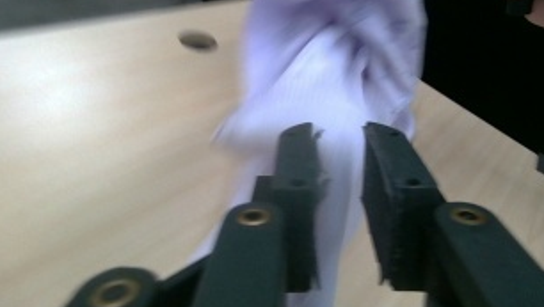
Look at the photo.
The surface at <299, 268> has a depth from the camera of 77 millimeters.
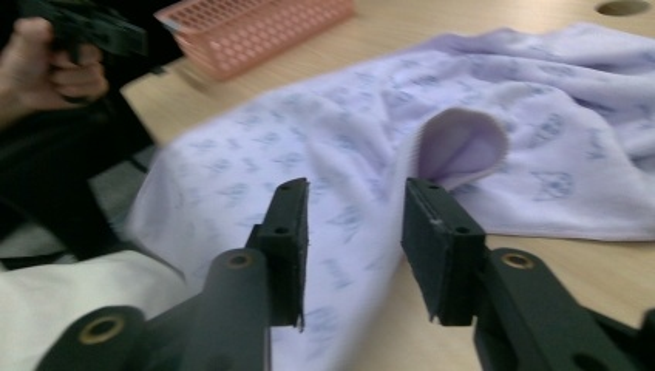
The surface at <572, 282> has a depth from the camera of 192 millimeters.
